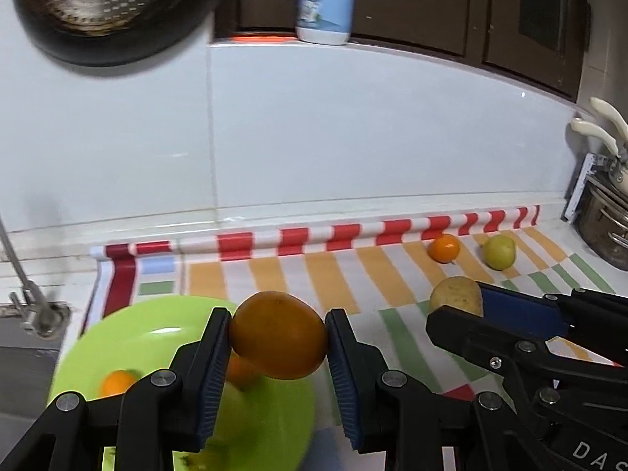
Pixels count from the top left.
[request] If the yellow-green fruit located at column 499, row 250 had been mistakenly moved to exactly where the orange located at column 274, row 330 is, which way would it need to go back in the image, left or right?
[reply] right
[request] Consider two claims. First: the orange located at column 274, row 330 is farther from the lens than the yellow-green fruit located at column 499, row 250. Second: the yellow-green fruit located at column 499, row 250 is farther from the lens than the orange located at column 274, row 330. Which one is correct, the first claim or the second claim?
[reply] the second claim
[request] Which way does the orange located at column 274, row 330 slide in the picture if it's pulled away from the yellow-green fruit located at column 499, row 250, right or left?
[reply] left
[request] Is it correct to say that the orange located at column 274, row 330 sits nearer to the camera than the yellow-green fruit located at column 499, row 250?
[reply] yes
